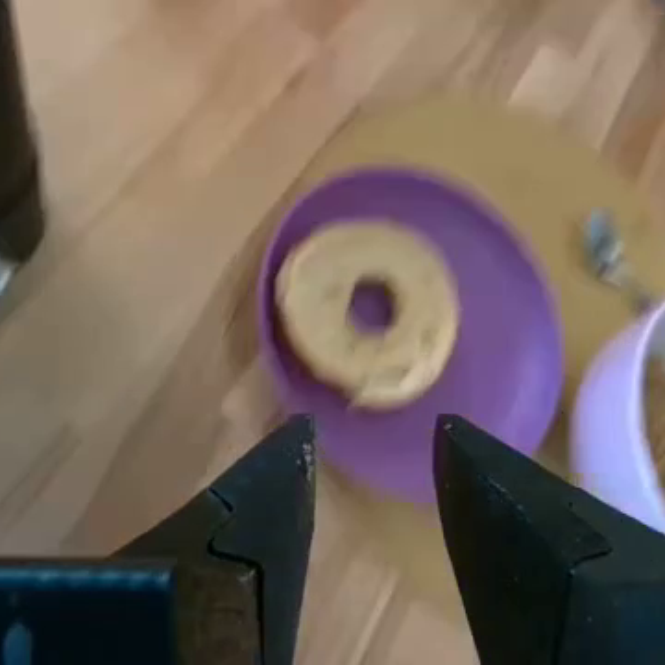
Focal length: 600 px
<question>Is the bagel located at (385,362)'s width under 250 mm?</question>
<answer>Yes</answer>
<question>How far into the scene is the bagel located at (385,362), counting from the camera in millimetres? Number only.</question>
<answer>325</answer>
